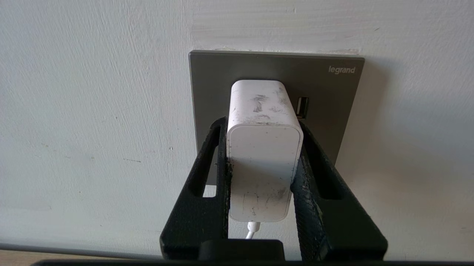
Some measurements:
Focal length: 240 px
How far from the camera would you say the wall socket is? (in cm)
13.1cm
For a 6cm opening, is the adapter narrow enough? (Y/N)
Y
Compute the depth of the adapter in camera coordinates. (in cm)
9.7cm
Distance of the wall socket relative to the adapter? (in cm)
5.4cm
